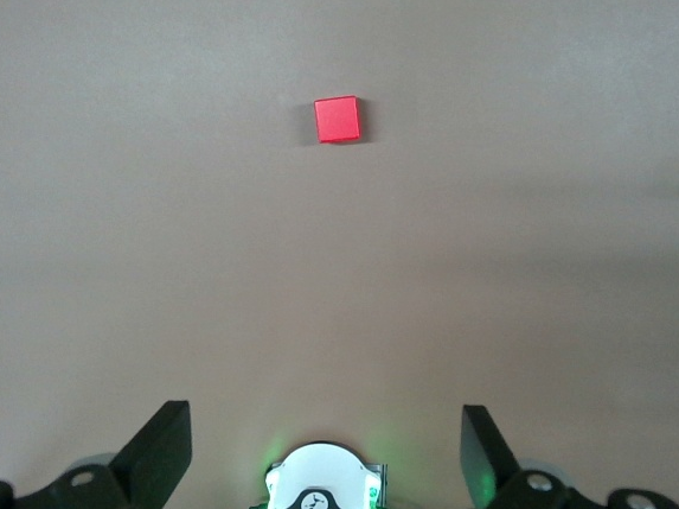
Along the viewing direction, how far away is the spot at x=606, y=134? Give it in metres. 0.570 metres
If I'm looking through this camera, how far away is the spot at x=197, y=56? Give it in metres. 0.586 metres
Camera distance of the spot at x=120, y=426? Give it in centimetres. 75.6 centimetres
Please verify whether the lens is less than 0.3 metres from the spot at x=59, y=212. Nope
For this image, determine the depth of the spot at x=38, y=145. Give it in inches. 25.0 inches
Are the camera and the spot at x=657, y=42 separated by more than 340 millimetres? Yep
